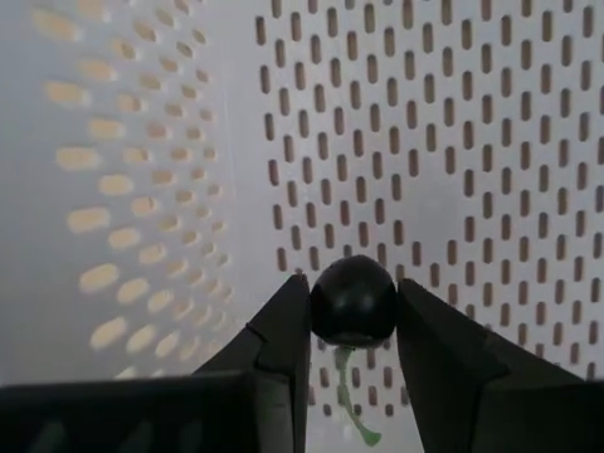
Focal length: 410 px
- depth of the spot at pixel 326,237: 12.6cm
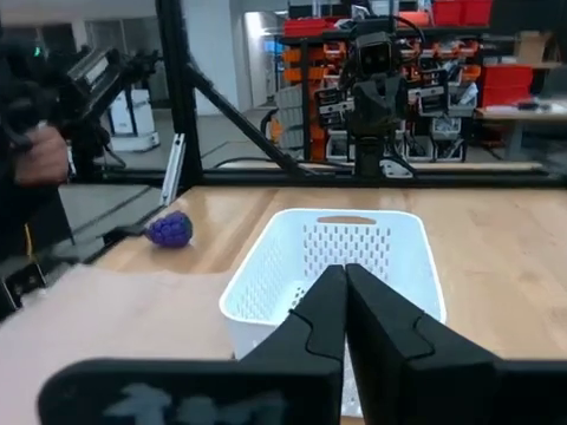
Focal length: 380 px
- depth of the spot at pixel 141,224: 67.9cm
